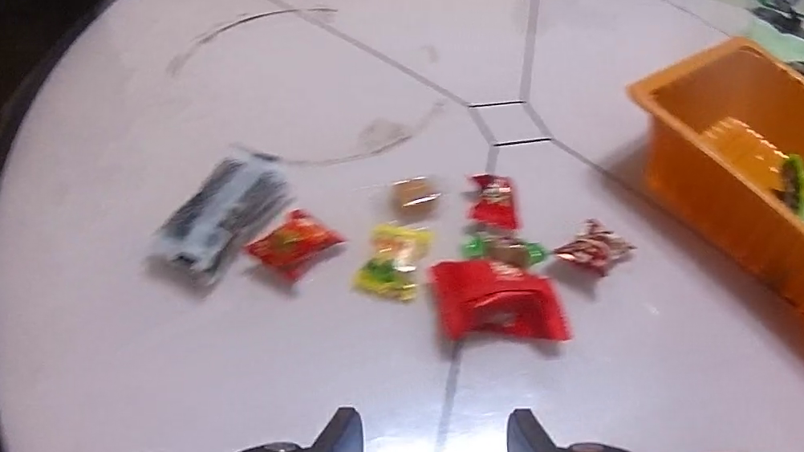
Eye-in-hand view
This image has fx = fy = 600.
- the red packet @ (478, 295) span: 6.2 centimeters
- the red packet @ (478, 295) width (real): 3.5 centimeters
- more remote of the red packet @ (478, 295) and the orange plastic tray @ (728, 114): The orange plastic tray
